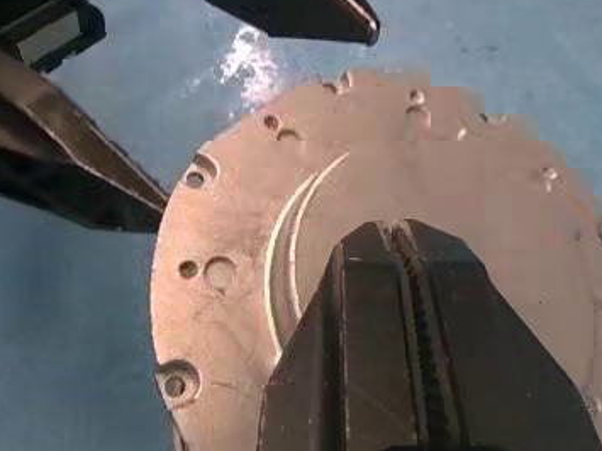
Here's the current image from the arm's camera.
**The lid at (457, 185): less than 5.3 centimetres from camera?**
No

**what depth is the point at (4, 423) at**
19.5 centimetres

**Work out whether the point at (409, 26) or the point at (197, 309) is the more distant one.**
The point at (409, 26)

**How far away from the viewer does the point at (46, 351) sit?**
20.7 centimetres

